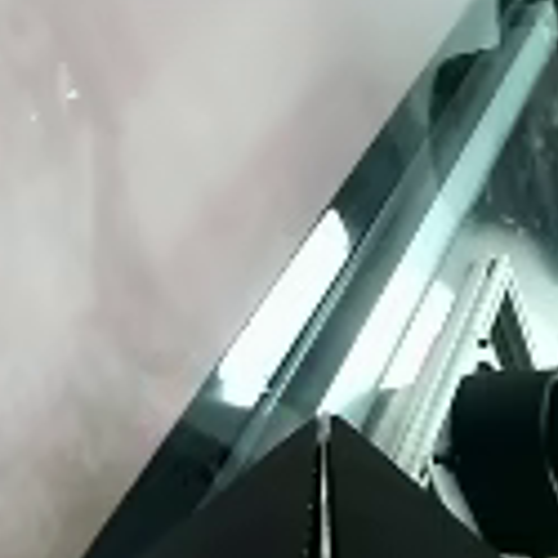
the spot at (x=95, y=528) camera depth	49 cm.
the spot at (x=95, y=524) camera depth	49 cm.
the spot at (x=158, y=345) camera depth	54 cm.
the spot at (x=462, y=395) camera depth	76 cm.
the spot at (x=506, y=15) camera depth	102 cm.
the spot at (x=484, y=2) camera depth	96 cm.
